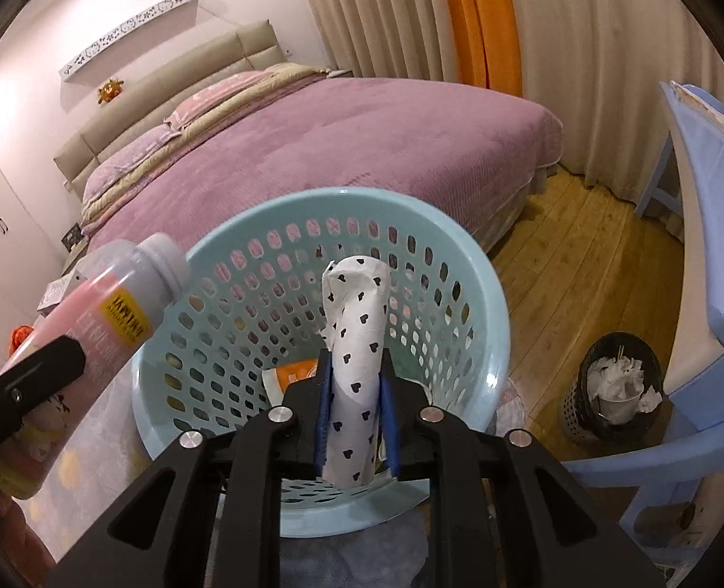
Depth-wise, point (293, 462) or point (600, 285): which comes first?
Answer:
It's point (293, 462).
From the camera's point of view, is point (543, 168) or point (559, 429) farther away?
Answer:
Probably point (543, 168).
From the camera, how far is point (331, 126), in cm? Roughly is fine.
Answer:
It's roughly 82 cm from the lens.
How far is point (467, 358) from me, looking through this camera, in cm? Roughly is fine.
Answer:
Depth: 18 cm.
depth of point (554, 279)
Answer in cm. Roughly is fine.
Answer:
I'd estimate 91 cm.
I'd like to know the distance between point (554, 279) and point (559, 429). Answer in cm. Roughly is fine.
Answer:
I'd say 54 cm.
